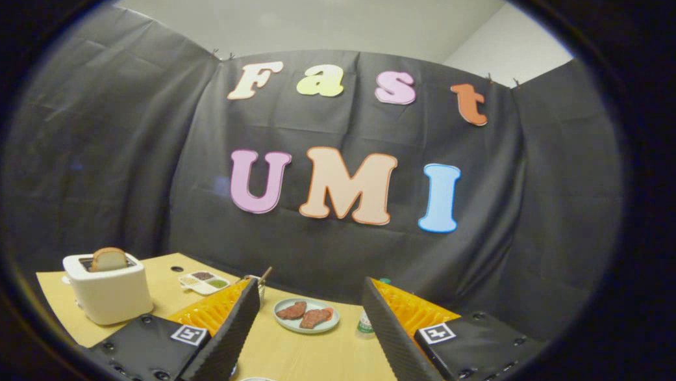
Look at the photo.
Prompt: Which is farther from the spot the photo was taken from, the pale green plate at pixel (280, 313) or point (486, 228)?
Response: Looks like point (486, 228).

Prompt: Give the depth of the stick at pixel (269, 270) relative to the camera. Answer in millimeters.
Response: Roughly 635 mm from the viewpoint.

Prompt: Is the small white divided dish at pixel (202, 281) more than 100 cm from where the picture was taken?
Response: no

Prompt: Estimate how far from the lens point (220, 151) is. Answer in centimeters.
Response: 88.3 cm or so.

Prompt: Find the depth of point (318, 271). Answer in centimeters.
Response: It's about 79.1 cm away.

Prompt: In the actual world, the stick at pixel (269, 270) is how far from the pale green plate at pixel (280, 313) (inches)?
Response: Estimated: 6.8 in.

